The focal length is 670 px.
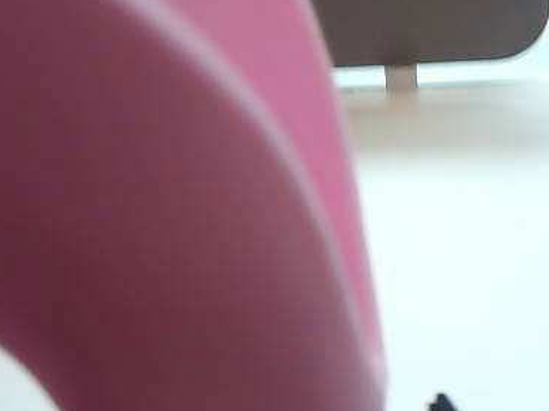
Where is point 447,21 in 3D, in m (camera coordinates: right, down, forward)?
(0.116, -0.124, 0.440)

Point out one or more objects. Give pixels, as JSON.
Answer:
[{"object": "handle", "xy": [171, 190]}]

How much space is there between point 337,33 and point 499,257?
219 millimetres

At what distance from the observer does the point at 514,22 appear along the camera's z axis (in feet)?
1.414

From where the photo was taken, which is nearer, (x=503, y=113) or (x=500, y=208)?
(x=500, y=208)

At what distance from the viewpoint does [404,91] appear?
1.577 feet

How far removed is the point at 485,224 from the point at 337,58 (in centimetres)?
19.2

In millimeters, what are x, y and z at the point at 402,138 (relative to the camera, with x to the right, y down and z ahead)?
(81, -42, 421)

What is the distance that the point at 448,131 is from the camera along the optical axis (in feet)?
1.376

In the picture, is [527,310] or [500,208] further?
[500,208]

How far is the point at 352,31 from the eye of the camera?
0.459 meters

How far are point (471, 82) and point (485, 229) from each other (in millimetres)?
181

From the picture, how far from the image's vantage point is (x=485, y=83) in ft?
1.541

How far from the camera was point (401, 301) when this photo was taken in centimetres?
29.9

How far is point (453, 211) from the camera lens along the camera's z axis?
34.8 cm

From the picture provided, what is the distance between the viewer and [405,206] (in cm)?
35.8

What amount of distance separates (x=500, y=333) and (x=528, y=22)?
0.810 feet
